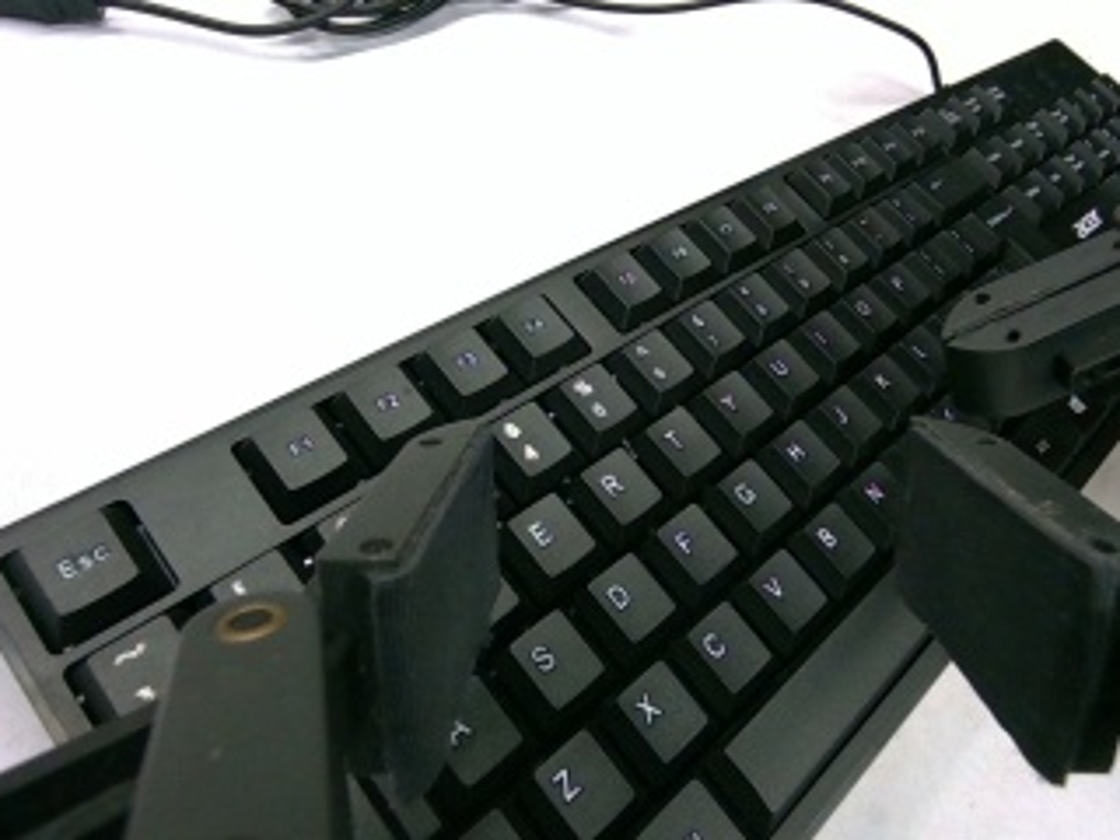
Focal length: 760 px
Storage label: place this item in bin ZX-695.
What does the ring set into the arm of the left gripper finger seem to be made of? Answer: The ring seems to be made of a brass-coloured metal.
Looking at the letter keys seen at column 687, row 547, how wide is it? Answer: 0.017 m.
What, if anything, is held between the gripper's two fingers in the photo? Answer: The gripper does not appear to be holding anything.
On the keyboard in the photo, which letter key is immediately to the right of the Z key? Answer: The X key is immediately to the right of the Z key.
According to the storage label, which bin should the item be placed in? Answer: The item should be placed in bin ZX-695.
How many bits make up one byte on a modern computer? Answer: Eight bits
